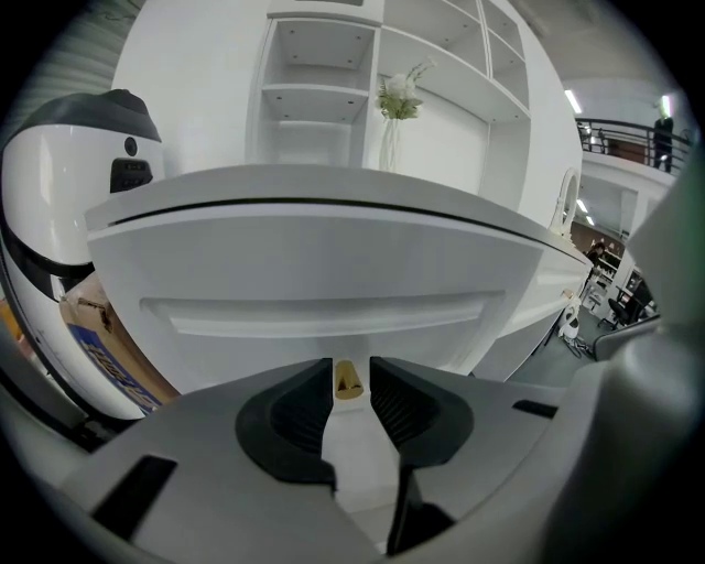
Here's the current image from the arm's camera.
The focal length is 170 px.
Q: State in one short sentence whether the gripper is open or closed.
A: The gripper is open, with a gap between its two black fingers.
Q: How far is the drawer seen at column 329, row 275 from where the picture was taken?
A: I'd estimate 3.2 inches.
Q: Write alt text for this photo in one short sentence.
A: Fisheye view of a gripper with black fingers in front of a white cabinet with a drawer, with shelves and a vase of white flowers above.
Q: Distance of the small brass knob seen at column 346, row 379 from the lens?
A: It's about 4.5 inches away.
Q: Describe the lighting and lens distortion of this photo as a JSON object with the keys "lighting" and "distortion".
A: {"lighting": "bright indoor light", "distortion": "strong fisheye curvature with dark corners"}
